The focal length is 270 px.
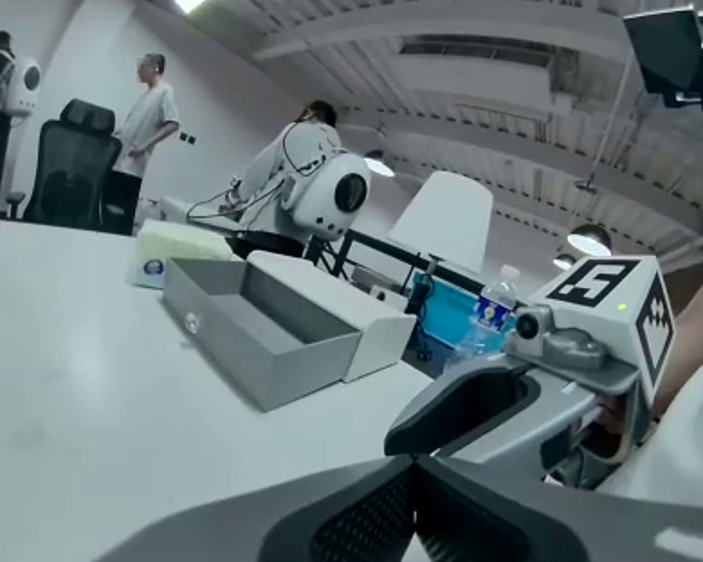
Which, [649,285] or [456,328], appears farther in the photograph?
[456,328]

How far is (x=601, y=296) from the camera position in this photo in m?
0.114

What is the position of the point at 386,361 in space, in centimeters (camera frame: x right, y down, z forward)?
(4.7, 11.3, 36.9)

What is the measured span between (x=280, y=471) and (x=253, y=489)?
0.025 m

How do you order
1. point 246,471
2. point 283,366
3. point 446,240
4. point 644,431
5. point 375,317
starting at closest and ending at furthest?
1. point 644,431
2. point 246,471
3. point 283,366
4. point 375,317
5. point 446,240

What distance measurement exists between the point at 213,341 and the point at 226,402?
0.073m

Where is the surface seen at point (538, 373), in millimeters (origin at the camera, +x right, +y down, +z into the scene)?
(107, 52, 127)

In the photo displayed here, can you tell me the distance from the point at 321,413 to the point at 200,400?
10.7cm

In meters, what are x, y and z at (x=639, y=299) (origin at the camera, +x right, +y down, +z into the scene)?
(0.144, 0.004, 0.091)

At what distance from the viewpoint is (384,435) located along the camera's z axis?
9.25 inches

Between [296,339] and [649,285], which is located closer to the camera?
[649,285]

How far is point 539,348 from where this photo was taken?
13.8 cm

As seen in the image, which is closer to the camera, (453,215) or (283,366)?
(283,366)

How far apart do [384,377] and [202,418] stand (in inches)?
9.05

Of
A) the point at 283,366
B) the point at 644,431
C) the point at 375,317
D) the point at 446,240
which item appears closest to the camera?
the point at 644,431

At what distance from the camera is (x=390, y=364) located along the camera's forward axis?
383 millimetres

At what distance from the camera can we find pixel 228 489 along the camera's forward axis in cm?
13.7

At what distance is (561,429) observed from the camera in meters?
0.085

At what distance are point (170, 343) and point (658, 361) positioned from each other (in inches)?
15.77

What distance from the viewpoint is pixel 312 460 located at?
7.15 inches

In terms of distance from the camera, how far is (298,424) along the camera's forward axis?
0.217 meters

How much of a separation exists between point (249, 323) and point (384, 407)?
20.9 centimetres

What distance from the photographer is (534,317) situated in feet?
0.478
